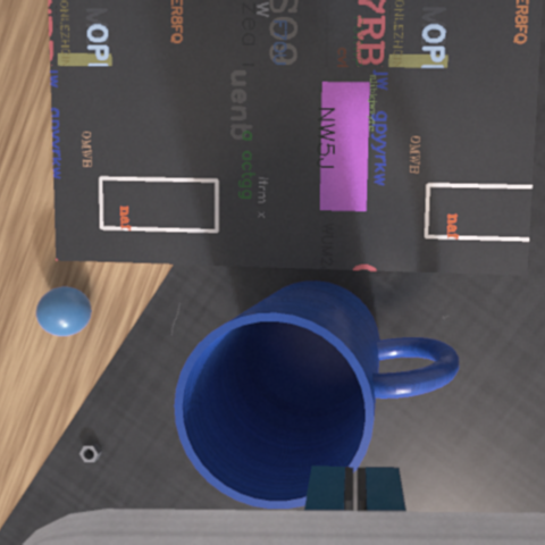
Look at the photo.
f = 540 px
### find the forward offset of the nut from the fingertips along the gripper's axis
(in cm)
16 cm

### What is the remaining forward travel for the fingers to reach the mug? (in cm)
15 cm

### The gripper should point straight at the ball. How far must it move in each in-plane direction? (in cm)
15 cm to the left, 3 cm up

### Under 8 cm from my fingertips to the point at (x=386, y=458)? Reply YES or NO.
NO

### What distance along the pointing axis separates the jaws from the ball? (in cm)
13 cm

